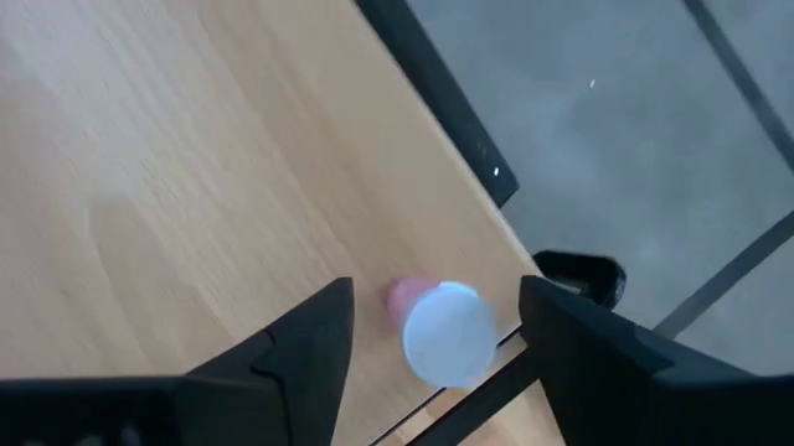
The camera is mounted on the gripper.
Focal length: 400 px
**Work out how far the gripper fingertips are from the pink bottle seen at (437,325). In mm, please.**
9 millimetres.

